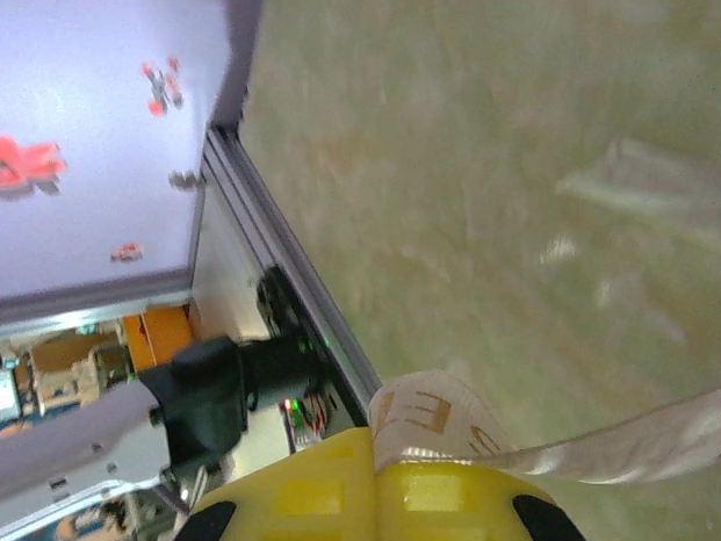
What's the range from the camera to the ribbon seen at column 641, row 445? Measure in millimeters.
Approx. 188 mm
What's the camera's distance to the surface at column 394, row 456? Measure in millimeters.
Approx. 76 mm
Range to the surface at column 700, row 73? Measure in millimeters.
Approx. 154 mm
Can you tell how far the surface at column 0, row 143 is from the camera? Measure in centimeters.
Approx. 46.4 cm
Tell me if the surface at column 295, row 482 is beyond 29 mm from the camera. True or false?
True
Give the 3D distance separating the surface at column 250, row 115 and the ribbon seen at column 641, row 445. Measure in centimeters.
Approx. 42.6 cm
